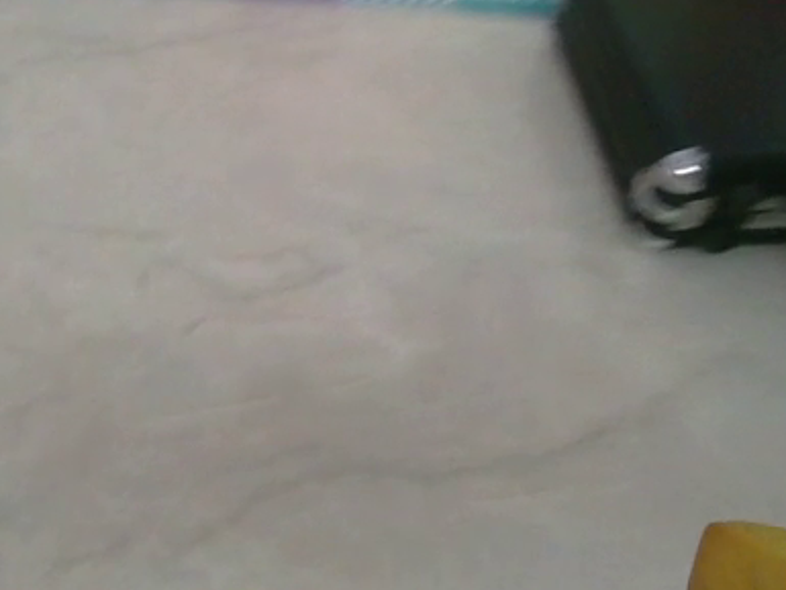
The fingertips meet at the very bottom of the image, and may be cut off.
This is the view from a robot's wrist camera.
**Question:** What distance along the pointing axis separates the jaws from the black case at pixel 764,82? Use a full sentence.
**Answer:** The remaining forward travel before the fingers are even with the black case at pixel 764,82 is 34.1cm.

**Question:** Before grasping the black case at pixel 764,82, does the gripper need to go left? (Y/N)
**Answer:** N

